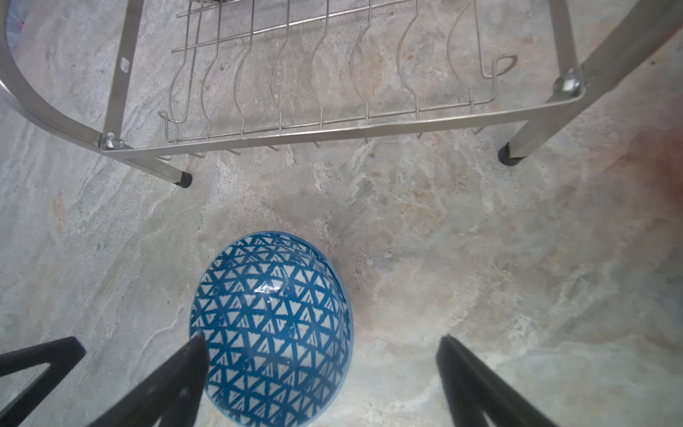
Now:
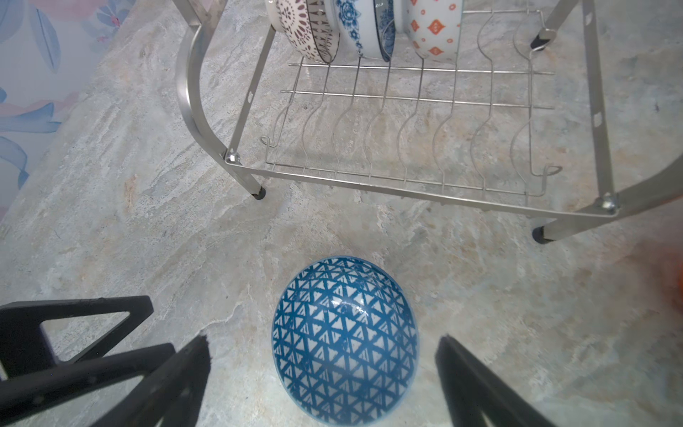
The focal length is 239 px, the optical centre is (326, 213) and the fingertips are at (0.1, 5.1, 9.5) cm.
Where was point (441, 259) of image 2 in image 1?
[392, 211]
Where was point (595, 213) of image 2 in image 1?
[555, 101]
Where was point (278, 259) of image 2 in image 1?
[214, 250]
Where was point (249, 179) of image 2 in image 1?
[161, 165]
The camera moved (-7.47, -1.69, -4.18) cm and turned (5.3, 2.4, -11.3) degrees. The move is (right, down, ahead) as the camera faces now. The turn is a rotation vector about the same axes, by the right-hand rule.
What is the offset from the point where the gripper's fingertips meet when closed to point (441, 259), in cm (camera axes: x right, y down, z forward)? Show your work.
In image 1: (392, 211)
Lens distortion: small
With the camera's turn undone = (392, 211) rotated by (-5.3, -2.4, 11.3) degrees = (379, 245)
Parallax in x = 379 − 441 = -62 px
Pixels from centre = 379 − 326 = 53 px
Depth = (focal length × move right − pixels from centre × move ahead) / parallax = (239 × (-7.47) − 53 × (-4.18)) / (-62) = (-1785.33 − (-221.54)) / (-62) = -1563.79 / (-62) = 25.2 cm
Right of the camera ≈ 12.2 cm
Down from the camera ≈ 4.6 cm
From the fingertips = (right, down, depth) − fingertips = (12.2, 4.6, 25.2) − (0.1, 5.1, 9.5) = (12.1, -0.5, 15.7) cm
Is that point where the fingertips would close? no
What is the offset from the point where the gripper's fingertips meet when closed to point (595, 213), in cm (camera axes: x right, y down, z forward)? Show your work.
In image 1: (555, 101)
Lens distortion: small
With the camera's turn undone = (555, 101) rotated by (-5.3, -2.4, 11.3) degrees = (544, 173)
Parallax in x = 544 − 595 = -51 px
Pixels from centre = 544 − 326 = 218 px
Depth = (focal length × move right − pixels from centre × move ahead) / parallax = (239 × (-7.47) − 218 × (-4.18)) / (-51) = (-1785.33 − (-911.24)) / (-51) = -874.09 / (-51) = 17.1 cm
Right of the camera = (x − centre x) × depth / focal length = (595 − 326) × 17.1 / 239 = 19.2 cm
Down from the camera = (y − centre y) × depth / focal length = (213 − 213) × 17.1 / 239 = 0.0 cm
From the fingertips = (right, down, depth) − fingertips = (19.2, 0.0, 17.1) − (0.1, 5.1, 9.5) = (19.1, -5.1, 7.6) cm
Is that point where the fingertips would close? no
